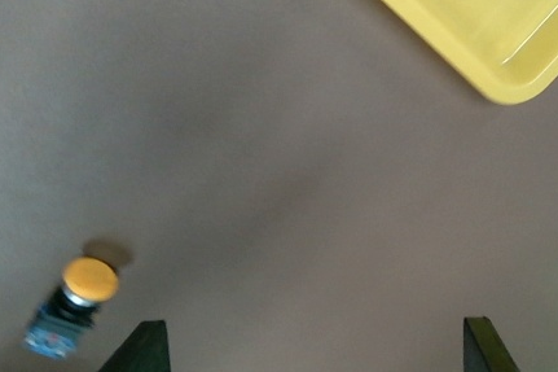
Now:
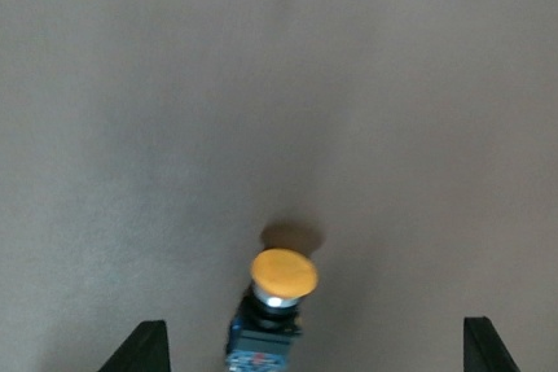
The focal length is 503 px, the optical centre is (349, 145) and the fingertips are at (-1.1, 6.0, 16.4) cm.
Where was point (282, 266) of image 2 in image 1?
[91, 274]
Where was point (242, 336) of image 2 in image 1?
[45, 318]
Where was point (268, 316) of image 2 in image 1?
[69, 309]
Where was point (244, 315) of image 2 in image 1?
[50, 303]
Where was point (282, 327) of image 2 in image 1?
[78, 319]
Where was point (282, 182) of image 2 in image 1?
[110, 212]
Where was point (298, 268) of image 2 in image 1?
[103, 279]
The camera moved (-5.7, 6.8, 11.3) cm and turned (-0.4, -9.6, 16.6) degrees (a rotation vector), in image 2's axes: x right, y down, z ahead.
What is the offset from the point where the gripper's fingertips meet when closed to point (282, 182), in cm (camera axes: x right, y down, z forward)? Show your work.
Same point in image 1: (110, 212)
Lens distortion: small
Corrected for the turn = (110, 212) rotated by (0.4, 9.6, -16.6) degrees = (232, 255)
Disparity in y = 255 - 182 = 73 px
Pixels from centre = 255 - 145 = 110 px
Depth = (focal length * move down - pixels from centre * move ahead) / disparity = (503 * 6.8 - 110 * 11.3) / 73 = (3420.4 - 1243) / 73 = 2177.4 / 73 = 29.8 cm
Right of the camera = (x - centre x) * depth / focal length = (282 - 349) * 29.8 / 503 = -4.0 cm
Down from the camera = (y - centre y) * depth / focal length = (182 - 145) * 29.8 / 503 = 2.2 cm
Offset = (right, down, depth) - fingertips = (-4.0, 2.2, 29.8) - (-1.1, 6.0, 16.4) = (-2.9, -3.8, 13.4) cm
Would the fingertips close on that exact spot? no
